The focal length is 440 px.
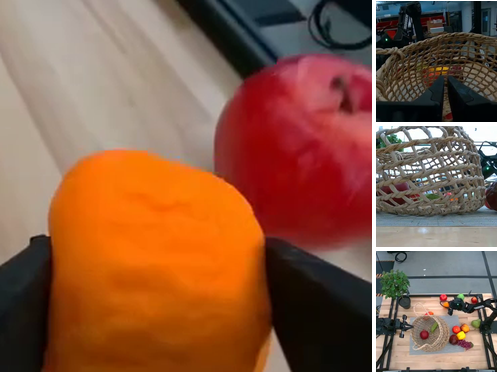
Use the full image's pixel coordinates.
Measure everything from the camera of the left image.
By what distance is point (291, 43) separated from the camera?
196.4cm

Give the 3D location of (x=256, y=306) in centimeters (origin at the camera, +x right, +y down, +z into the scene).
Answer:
(1.5, 2.6, 9.7)

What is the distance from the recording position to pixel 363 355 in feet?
0.240

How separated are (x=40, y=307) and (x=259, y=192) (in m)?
0.104

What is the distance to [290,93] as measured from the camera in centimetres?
16.6

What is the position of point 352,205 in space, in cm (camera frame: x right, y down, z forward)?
(5.7, 0.7, 16.1)

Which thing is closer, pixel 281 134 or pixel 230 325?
pixel 230 325

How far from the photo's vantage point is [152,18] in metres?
0.292

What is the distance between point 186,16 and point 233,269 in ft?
0.814

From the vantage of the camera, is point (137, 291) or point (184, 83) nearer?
point (137, 291)

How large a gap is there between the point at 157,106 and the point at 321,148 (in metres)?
0.109

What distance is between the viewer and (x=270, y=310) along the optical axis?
10.3 cm

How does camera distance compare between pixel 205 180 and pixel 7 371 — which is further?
pixel 205 180

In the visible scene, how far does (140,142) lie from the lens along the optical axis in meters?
0.222

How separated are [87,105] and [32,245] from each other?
0.142 metres

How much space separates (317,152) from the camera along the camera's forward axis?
0.158 metres

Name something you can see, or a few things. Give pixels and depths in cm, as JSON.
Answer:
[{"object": "orange", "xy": [153, 270], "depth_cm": 8.9}, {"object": "red apple", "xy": [321, 144], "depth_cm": 15.8}]

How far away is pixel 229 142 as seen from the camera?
182mm
